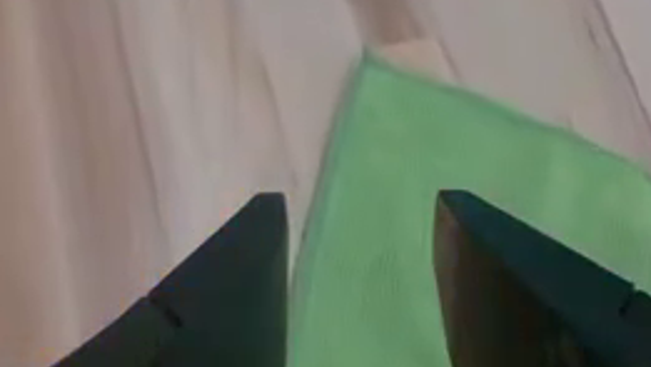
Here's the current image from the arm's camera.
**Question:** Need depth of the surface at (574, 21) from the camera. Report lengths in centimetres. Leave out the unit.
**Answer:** 38.2

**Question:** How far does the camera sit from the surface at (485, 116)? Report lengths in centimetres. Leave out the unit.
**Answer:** 34.3

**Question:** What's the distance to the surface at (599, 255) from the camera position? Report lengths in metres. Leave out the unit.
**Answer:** 0.330

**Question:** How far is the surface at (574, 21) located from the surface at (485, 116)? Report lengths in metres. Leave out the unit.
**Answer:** 0.080

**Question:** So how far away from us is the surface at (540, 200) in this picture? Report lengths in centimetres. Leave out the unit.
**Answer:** 33.3

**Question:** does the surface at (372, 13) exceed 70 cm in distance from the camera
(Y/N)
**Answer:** N

